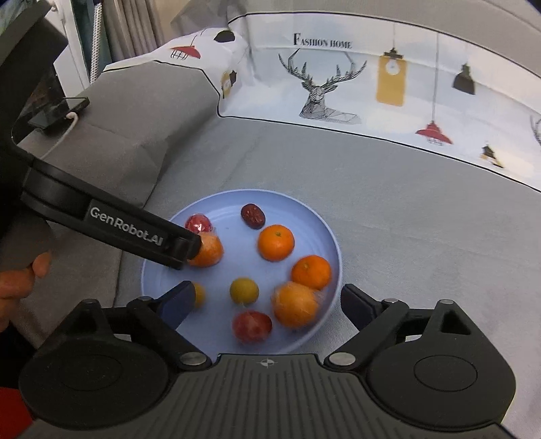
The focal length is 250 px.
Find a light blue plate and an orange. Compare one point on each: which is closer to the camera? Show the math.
Light blue plate: at (207, 328), depth: about 21.4 cm
Orange: at (277, 241), depth: about 24.5 cm
Compare the depths: 21.4 < 24.5
Closer to the camera: light blue plate
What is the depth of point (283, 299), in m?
0.20
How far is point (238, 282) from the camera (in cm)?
22.7
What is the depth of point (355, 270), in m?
0.25
